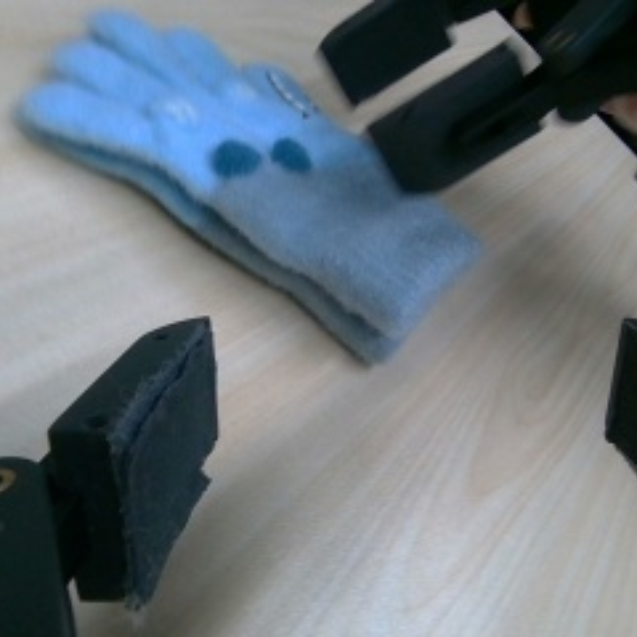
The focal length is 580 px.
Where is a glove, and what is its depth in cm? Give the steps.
Pixel: (256, 187)
Edges: (67, 44), (437, 293)
Apparent span = √((437 - 67)² + (293 - 44)²) = 446 px
Actual span ≈ 13.1 cm
Depth = focal length · actual span / apparent span = 580 · 13.1 / 446 = 17.0 cm
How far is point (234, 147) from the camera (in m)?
0.16
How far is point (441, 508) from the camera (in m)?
0.16
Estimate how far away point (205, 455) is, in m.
0.09
